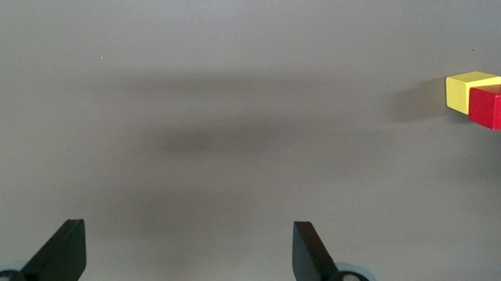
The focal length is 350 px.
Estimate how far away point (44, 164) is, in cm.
57.7
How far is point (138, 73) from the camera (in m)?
0.54
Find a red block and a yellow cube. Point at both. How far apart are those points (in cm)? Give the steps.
Red block: pixel (485, 96), depth ≈ 46.9 cm
Yellow cube: pixel (459, 85), depth ≈ 51.3 cm
Offset in the image plane ≈ 1.8 cm
Depth offset = 51.3 − 46.9 = 4.4 cm
Distance = √(offset in the image plane² + depth offset²) = √(1.8² + 4.4²) = 4.8 cm
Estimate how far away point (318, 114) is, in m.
0.55
